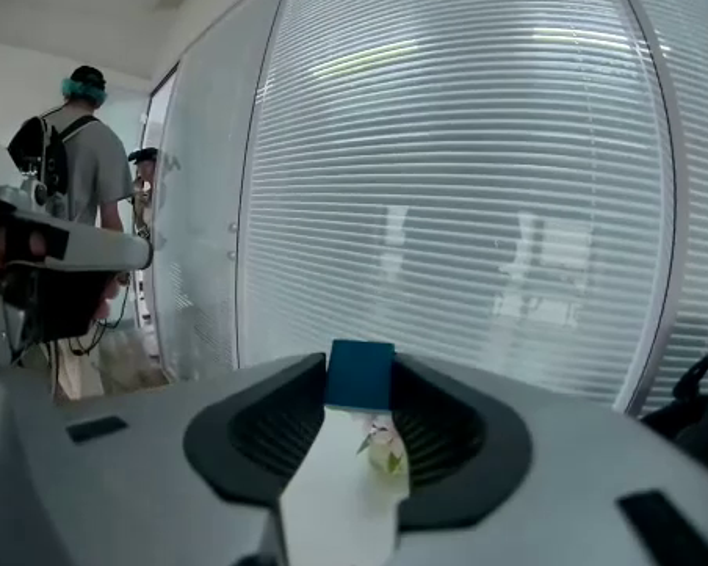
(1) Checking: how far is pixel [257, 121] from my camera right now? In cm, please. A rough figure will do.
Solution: Around 62 cm
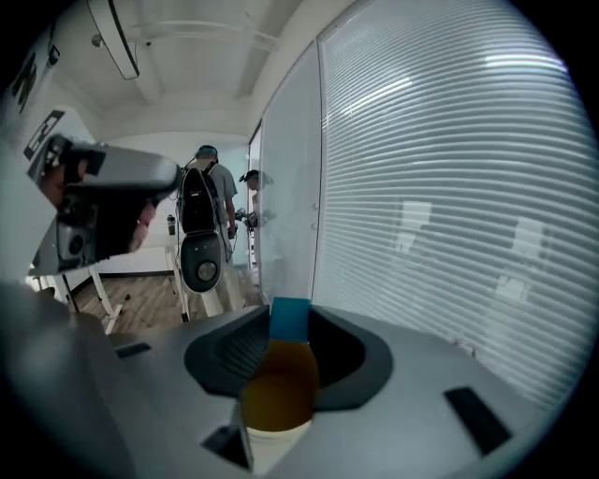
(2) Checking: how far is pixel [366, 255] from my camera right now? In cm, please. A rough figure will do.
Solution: Around 45 cm
